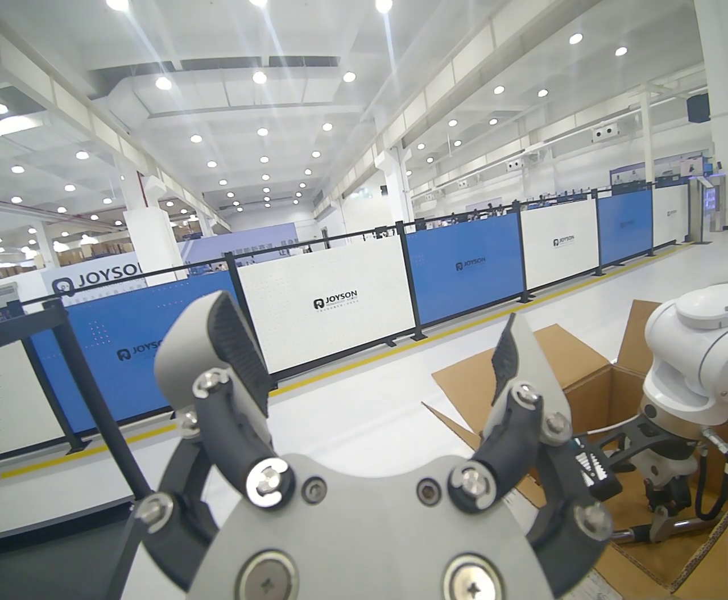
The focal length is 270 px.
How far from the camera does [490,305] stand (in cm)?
305.8

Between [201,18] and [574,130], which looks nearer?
[201,18]

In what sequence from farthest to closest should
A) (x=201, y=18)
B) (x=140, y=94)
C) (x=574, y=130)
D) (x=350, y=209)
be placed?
(x=350, y=209)
(x=574, y=130)
(x=140, y=94)
(x=201, y=18)

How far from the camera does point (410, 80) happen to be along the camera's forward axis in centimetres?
860.3

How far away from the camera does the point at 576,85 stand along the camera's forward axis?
309.37 inches

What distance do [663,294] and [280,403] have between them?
3707mm

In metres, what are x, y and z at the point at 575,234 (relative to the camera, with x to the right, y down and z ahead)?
(2.527, -0.822, 3.291)

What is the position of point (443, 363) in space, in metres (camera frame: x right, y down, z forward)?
(0.574, 0.502, 2.166)

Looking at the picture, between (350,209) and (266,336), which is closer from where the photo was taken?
(266,336)

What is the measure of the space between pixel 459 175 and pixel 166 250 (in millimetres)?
11458

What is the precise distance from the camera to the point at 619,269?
3.566 metres

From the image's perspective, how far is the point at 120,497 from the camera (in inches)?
53.25

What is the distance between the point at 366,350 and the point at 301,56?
9000 mm

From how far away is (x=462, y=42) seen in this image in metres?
7.198

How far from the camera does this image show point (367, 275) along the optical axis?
99.60 inches

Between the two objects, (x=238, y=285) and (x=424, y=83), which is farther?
(x=424, y=83)

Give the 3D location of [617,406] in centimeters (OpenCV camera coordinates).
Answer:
(44.8, 19.4, 46.7)

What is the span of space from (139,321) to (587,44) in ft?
36.018

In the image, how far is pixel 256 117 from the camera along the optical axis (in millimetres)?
9102

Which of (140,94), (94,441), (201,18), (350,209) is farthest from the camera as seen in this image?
(350,209)

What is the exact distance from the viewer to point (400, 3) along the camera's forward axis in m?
6.112

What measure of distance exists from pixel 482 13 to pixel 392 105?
152.16 inches

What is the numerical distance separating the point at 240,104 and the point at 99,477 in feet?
34.678
